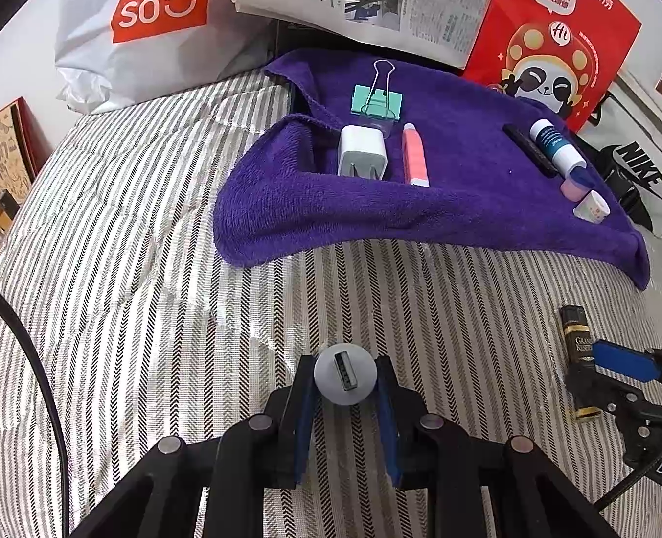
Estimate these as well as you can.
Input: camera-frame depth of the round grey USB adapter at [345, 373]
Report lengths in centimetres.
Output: 10.1
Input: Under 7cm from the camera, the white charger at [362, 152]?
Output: no
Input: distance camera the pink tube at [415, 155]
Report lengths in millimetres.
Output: 185
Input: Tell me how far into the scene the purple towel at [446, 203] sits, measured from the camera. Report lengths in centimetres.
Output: 14.2
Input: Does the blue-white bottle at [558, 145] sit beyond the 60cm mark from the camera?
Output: no
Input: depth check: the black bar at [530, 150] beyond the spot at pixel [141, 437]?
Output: yes
